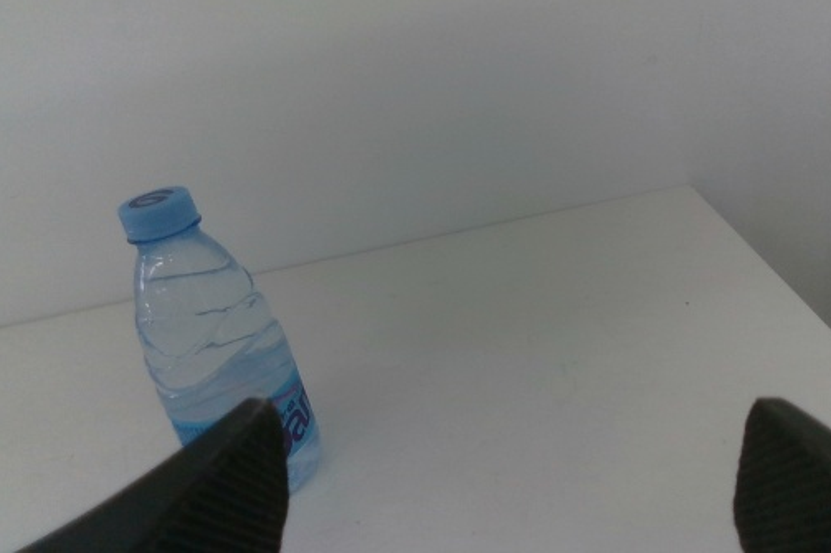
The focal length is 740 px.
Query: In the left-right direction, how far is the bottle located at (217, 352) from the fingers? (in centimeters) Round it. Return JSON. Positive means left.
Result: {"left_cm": 12}
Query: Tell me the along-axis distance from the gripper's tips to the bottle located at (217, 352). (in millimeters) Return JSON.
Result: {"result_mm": 202}
